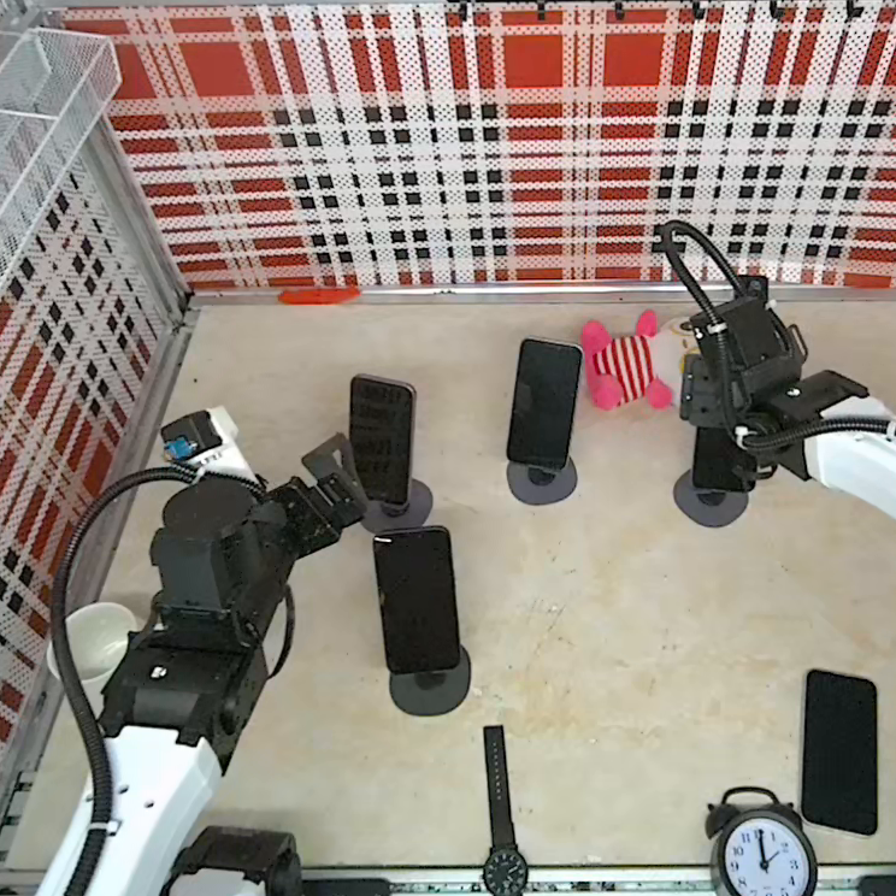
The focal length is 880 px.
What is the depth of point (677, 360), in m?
1.063
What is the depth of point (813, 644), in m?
0.918
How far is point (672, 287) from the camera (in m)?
1.290
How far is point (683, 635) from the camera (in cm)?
92.3
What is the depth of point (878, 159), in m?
1.129
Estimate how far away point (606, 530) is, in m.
0.996
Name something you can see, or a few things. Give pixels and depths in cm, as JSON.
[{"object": "black phone", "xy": [838, 789], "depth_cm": 81.7}, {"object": "grey phone stand", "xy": [530, 483], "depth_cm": 103.8}, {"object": "grey phone stand", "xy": [414, 690], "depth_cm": 88.3}, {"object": "black phone", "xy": [540, 426], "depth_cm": 96.4}, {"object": "black phone", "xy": [383, 411], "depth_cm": 92.4}, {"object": "grey phone stand", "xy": [712, 508], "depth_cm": 101.8}]
